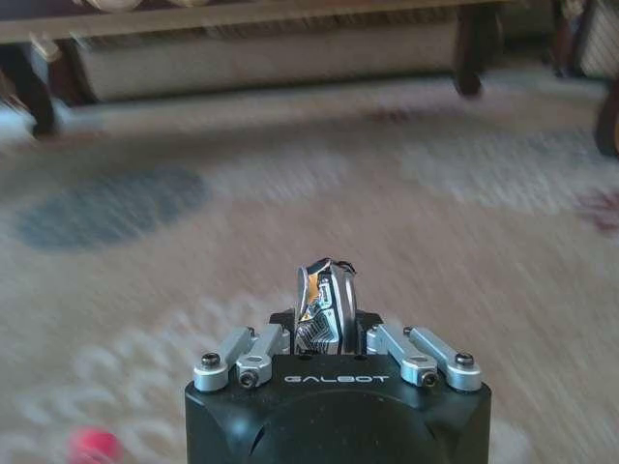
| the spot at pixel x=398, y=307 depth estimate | 1.4 feet |
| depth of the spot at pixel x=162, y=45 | 5.1 feet |
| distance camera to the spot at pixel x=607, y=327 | 1.3 feet |
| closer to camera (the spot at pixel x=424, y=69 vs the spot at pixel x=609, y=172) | the spot at pixel x=609, y=172 |
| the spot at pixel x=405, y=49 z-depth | 5.3 feet |
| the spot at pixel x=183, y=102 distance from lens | 5.4 feet |
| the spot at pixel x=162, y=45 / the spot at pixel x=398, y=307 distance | 5.2 feet |
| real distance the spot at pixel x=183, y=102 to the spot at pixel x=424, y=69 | 3.5 feet |
